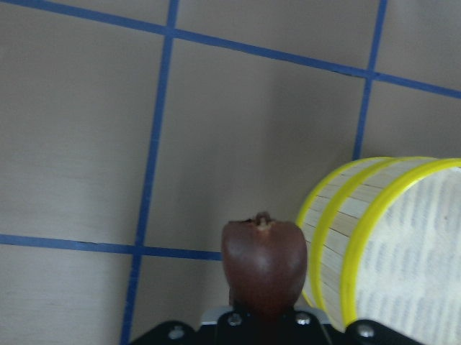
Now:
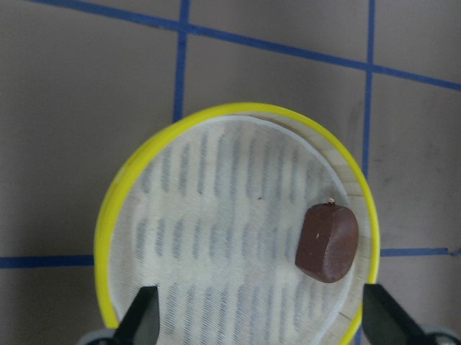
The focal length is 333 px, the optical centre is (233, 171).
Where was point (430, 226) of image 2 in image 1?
out of view
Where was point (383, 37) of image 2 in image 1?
out of view
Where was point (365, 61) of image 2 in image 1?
out of view
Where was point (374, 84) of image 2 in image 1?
out of view
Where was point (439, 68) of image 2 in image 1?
out of view
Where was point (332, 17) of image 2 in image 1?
out of view
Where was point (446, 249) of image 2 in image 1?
out of view
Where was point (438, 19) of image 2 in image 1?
out of view
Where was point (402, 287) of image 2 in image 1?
out of view
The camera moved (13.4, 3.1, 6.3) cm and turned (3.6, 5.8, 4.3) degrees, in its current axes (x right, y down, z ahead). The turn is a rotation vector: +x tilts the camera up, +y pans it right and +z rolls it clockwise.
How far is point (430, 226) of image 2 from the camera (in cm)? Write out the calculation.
In image 1: out of view, so can't triangulate
Depth ≈ 44.8 cm
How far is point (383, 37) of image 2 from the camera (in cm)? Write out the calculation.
In image 1: out of view, so can't triangulate
Depth ≈ 43.4 cm
